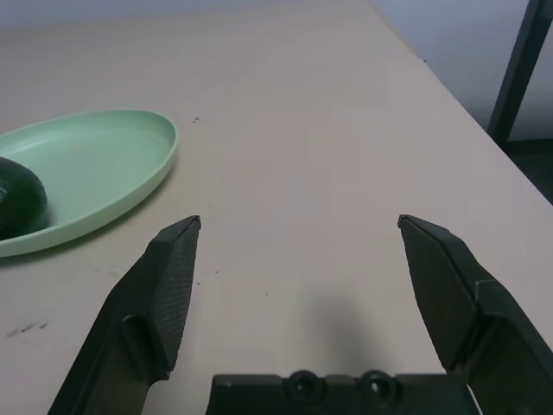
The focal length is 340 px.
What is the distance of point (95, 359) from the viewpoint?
0.07m

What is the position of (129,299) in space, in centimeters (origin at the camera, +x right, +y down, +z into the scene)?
(-3.4, 2.2, 8.1)

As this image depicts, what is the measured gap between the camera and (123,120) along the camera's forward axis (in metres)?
0.30

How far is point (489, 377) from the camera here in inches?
3.09

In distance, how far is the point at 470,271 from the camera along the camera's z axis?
87 millimetres

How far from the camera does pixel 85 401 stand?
61mm

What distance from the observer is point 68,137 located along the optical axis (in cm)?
30.2

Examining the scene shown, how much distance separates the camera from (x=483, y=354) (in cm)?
7.9

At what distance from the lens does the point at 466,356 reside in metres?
0.08

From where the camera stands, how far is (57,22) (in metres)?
0.69
